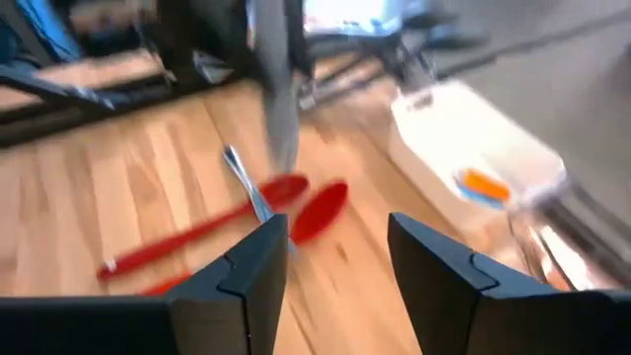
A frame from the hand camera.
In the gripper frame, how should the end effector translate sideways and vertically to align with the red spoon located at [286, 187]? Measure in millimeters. 48 mm to the left and 111 mm down
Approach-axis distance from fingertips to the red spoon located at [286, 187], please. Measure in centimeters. 30.4 cm
